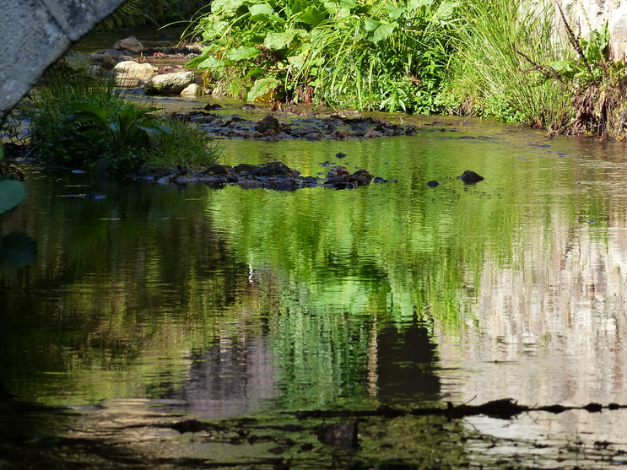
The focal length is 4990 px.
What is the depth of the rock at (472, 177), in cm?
2670.0
